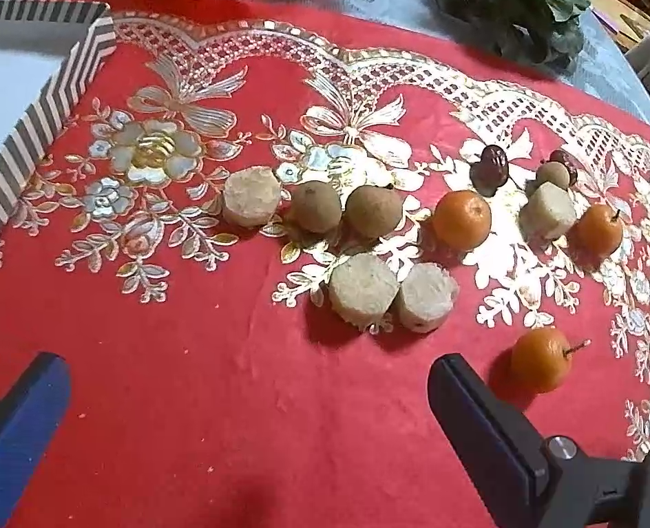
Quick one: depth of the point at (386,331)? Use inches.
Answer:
7.8 in
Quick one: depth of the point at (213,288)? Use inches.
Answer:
7.4 in
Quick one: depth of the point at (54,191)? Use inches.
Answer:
7.4 in
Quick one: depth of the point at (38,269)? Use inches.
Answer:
6.7 in
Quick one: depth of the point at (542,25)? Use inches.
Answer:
12.0 in
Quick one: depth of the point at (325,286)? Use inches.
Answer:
7.9 in
